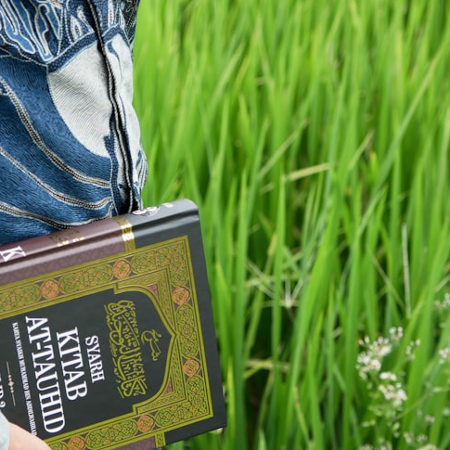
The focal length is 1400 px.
From the camera, how far is the book at 103,335?
=> 1148 mm
